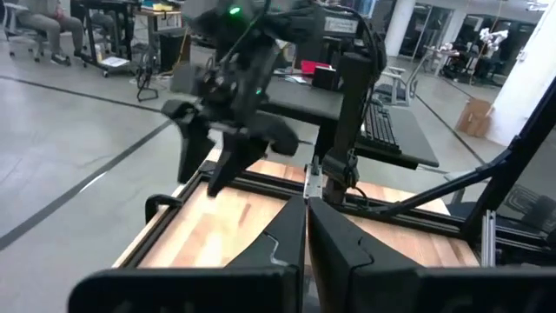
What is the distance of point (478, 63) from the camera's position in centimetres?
501.2

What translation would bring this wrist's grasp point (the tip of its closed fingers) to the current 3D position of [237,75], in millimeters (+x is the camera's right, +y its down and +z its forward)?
(-60, -116, 214)

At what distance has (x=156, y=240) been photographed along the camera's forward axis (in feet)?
1.870

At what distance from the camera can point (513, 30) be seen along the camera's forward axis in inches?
181.62

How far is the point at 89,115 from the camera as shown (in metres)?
2.710

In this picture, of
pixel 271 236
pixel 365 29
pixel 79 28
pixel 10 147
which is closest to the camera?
pixel 271 236

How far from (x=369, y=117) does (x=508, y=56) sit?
5.327 meters

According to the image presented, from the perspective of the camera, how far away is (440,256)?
2.183 ft

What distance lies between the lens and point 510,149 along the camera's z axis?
614 millimetres

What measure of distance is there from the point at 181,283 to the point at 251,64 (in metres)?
0.325

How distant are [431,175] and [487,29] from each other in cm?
369.5

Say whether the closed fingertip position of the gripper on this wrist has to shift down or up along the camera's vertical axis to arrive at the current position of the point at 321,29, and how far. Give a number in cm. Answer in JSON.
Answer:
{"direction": "up", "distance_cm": 20.7}

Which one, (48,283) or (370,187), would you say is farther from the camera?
(48,283)

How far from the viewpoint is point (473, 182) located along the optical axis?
65.4cm

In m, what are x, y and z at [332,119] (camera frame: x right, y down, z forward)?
(0.180, -0.138, 0.980)

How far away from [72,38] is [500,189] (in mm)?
4739

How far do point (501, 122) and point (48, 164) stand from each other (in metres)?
4.980

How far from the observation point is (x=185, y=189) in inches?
27.79

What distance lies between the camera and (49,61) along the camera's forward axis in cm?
378.8

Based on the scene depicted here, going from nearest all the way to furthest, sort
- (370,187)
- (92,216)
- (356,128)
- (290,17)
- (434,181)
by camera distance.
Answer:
(290,17), (356,128), (370,187), (92,216), (434,181)

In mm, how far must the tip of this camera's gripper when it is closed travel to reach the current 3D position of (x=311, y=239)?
19

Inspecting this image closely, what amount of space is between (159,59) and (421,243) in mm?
3999

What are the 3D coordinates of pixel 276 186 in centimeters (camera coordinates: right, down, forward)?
(-1.1, 7.7, 79.3)

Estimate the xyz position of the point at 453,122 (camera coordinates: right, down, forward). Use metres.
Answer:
(2.643, -0.564, 4.256)

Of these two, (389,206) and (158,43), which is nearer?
(389,206)

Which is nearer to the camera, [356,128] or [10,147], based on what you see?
[356,128]

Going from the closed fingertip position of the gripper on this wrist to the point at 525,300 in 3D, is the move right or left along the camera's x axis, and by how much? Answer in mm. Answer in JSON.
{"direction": "right", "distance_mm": 21}
